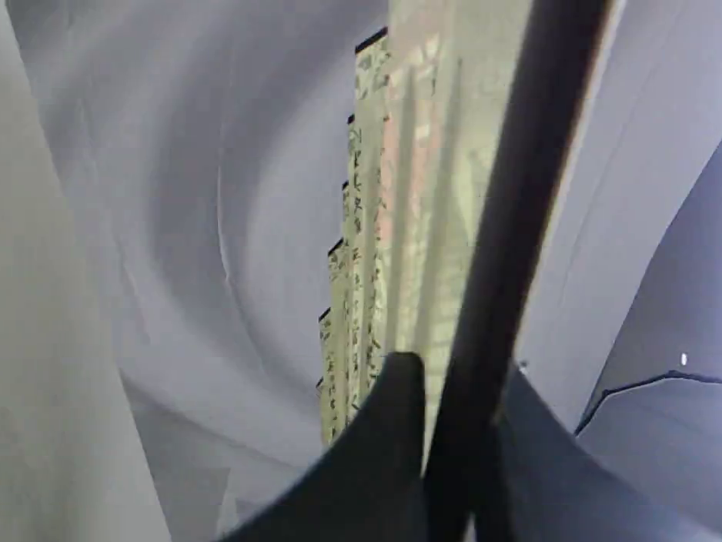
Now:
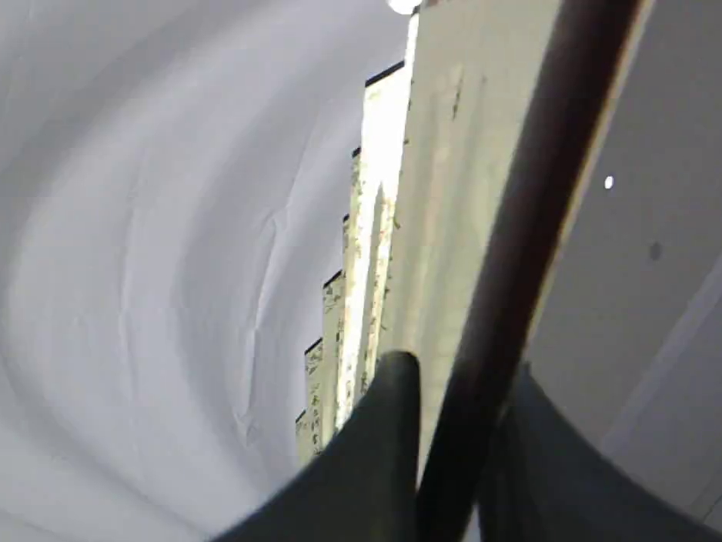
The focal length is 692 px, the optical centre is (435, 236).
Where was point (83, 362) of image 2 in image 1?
[312, 313]
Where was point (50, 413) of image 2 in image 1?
[288, 360]
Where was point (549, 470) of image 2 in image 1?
on the gripper
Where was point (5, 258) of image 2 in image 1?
[240, 222]
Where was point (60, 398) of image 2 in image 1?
[295, 346]
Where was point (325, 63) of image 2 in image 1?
out of view
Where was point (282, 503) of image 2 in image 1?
on the gripper
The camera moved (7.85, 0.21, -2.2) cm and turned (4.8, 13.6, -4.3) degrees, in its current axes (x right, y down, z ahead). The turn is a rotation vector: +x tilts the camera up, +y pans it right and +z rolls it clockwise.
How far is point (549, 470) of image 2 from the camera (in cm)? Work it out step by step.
Same point in image 1: it moves with the camera, so can't triangulate
Depth by eye ≈ 7.9 cm
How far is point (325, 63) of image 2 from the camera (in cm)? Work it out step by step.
Same point in image 1: out of view, so can't triangulate
Depth by eye ≈ 127.6 cm
